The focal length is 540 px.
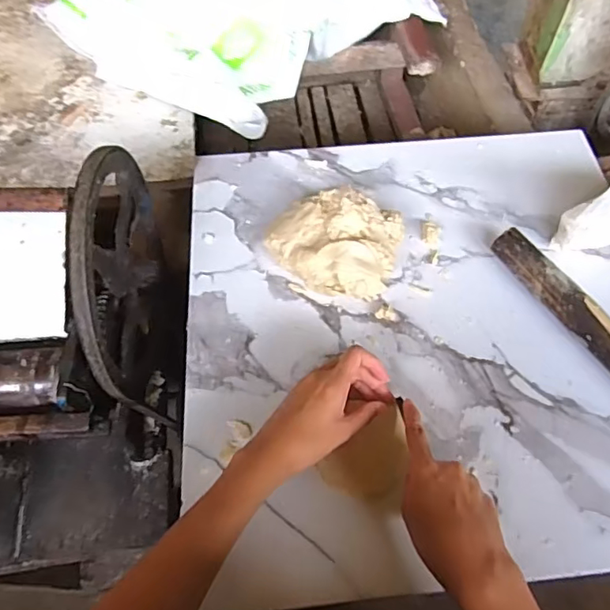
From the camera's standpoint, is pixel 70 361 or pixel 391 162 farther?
pixel 391 162

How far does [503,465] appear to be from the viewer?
47.1cm

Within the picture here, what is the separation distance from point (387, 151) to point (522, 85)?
484 mm

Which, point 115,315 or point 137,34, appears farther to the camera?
point 137,34

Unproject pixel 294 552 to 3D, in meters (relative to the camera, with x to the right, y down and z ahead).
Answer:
(-0.008, 0.211, 0.468)

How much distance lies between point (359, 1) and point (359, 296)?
711 mm

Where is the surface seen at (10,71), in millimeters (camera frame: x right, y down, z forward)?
(-567, -454, 1069)

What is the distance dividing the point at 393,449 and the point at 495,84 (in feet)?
2.850

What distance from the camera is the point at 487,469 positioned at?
472 mm

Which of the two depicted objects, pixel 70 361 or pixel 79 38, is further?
pixel 79 38

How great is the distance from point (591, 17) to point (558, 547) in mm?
842

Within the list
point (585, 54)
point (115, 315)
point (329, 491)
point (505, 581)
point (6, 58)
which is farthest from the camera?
point (6, 58)

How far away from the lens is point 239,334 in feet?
1.808

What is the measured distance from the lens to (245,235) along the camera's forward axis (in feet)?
2.003

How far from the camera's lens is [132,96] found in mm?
1037

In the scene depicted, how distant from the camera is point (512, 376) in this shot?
51.3 centimetres

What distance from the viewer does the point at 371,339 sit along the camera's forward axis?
542mm

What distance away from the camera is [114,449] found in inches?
28.40

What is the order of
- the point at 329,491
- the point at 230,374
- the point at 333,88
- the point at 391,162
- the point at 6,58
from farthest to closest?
the point at 333,88
the point at 6,58
the point at 391,162
the point at 230,374
the point at 329,491

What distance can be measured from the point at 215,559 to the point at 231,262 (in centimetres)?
30.6

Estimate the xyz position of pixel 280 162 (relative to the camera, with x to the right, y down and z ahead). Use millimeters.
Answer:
(-29, -176, 661)

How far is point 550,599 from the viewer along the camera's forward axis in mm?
1229

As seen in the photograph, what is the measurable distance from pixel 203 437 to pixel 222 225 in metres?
0.241
